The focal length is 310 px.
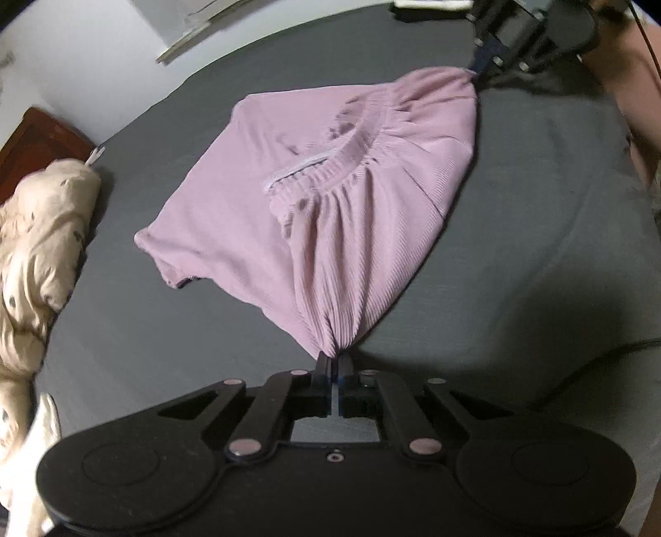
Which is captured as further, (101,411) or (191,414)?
(101,411)

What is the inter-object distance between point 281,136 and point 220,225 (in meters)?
0.120

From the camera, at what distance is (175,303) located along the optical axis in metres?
0.253

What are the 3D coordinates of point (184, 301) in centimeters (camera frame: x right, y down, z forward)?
(-13.6, 1.5, 24.9)

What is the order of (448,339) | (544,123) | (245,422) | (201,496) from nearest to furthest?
(201,496) → (245,422) → (448,339) → (544,123)

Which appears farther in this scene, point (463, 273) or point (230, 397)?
point (463, 273)

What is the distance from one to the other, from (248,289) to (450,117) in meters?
0.192

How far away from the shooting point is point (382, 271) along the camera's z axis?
0.168 m

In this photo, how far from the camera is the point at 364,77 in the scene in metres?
0.304

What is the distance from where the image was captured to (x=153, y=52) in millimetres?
660

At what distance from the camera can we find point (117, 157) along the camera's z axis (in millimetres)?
735

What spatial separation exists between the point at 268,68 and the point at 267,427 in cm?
58.7

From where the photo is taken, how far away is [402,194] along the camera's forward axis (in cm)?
17.7

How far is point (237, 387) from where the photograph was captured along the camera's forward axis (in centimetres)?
9.1

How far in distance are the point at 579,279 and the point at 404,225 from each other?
10.7 cm

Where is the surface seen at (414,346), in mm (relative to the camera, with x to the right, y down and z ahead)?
(40, 32, 154)

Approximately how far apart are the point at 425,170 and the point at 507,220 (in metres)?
0.060

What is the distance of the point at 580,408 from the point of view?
0.334 feet

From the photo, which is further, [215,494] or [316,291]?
[316,291]

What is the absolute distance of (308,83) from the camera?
351 millimetres

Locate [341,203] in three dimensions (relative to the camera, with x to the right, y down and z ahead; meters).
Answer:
(0.003, -0.050, 0.183)

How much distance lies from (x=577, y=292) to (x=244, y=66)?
70.0 cm

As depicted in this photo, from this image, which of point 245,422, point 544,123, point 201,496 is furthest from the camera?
point 544,123
